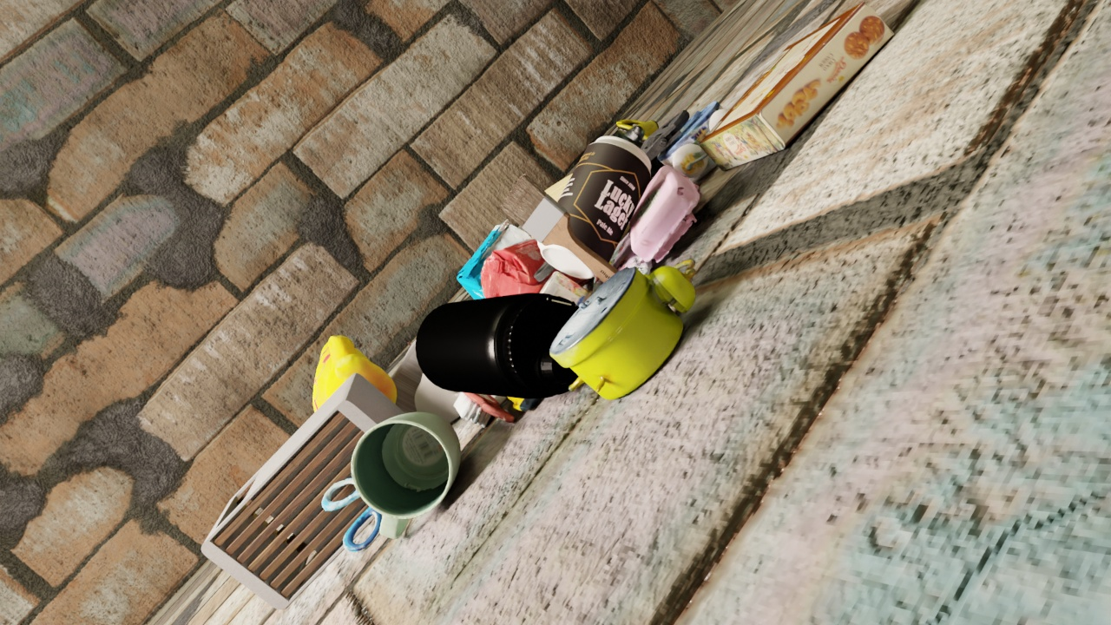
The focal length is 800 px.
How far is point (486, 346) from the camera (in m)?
0.635
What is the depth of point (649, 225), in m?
0.760
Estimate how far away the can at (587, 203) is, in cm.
77.4
